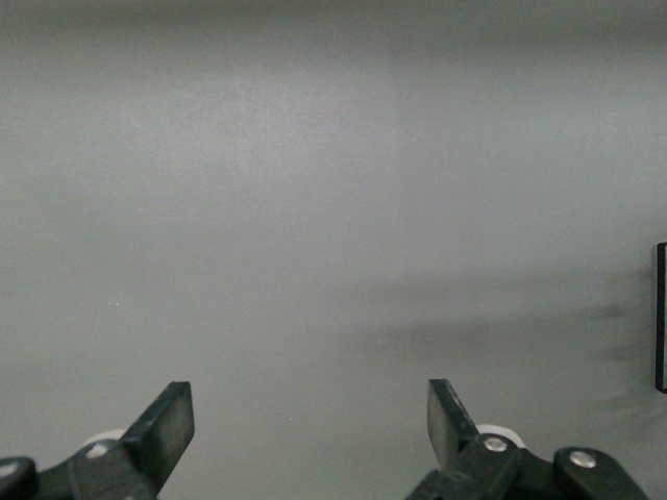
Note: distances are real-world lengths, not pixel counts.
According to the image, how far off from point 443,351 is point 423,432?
0.444 ft

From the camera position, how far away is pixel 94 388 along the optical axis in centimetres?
61.8

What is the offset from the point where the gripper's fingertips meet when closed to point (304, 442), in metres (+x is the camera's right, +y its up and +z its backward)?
(-0.039, -0.231, -0.463)

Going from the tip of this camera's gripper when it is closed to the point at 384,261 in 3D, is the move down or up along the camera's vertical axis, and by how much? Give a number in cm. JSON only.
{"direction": "up", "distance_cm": 5.2}

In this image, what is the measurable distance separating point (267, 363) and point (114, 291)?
25.0 cm

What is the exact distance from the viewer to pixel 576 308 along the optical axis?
585mm

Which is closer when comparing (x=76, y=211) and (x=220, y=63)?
(x=220, y=63)

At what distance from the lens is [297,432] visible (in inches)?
24.60

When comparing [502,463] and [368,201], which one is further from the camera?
[368,201]

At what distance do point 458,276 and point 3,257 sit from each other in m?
0.662

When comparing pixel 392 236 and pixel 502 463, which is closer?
pixel 502 463

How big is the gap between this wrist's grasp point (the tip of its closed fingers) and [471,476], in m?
0.084

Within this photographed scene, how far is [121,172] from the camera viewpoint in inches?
22.16

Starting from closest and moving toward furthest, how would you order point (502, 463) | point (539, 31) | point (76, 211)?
point (502, 463) < point (539, 31) < point (76, 211)

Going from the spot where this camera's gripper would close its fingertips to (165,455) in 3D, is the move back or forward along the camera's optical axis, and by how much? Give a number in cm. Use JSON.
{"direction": "back", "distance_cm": 3.6}

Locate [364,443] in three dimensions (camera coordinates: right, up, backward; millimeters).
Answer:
(43, -294, -625)

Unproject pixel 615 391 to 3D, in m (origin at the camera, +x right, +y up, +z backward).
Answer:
(0.421, -0.206, -0.604)

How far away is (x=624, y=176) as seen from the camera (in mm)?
553

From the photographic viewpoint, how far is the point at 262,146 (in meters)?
0.554

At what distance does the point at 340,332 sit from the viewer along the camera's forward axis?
23.50 inches

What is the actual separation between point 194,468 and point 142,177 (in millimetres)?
457

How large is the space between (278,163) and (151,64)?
0.214 meters

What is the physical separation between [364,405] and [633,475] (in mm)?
434

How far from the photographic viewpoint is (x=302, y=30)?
20.80 inches

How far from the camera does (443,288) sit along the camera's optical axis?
58.3cm

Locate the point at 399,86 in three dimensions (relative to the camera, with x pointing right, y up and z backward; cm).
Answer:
(8.4, 22.4, -53.8)

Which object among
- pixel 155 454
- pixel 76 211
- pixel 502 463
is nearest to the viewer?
pixel 502 463
